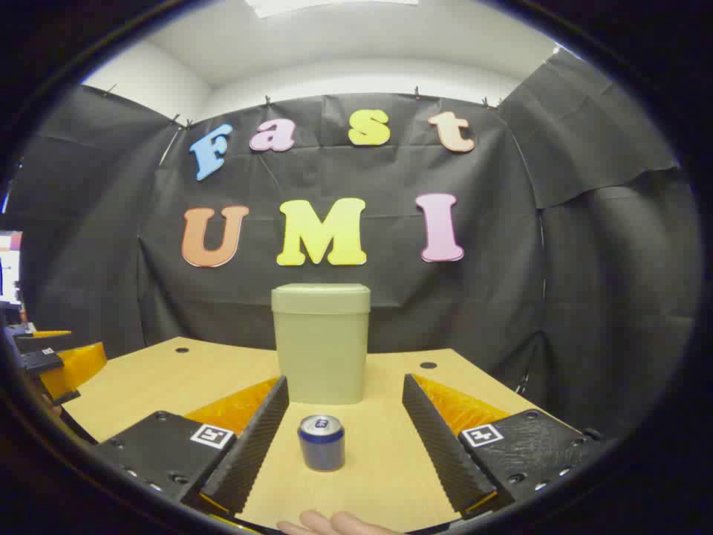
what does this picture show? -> it shows a wide-angle view of a two-jawed gripper over a table with a small can and a bin, with colorful letters on a black backdrop.
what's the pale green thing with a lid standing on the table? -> it looks like a plastic trash bin.
Find the depth of the spot at pixel [335, 126]. -> 935 mm
Compare the desk at pixel [166, 383] with the can at pixel [321, 442]: which one is closer to the camera? -> the can
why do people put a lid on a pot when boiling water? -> the lid keeps heat in so the water boils faster.
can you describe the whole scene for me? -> a gripper with black jaws and orange parts reaches over a light wooden table, where a short can stands in front of a pale green bin. black cloth hangs behind the table with colorful letters on it. part of a hand shows at the bottom edge.
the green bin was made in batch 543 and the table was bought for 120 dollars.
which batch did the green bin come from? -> batch 543
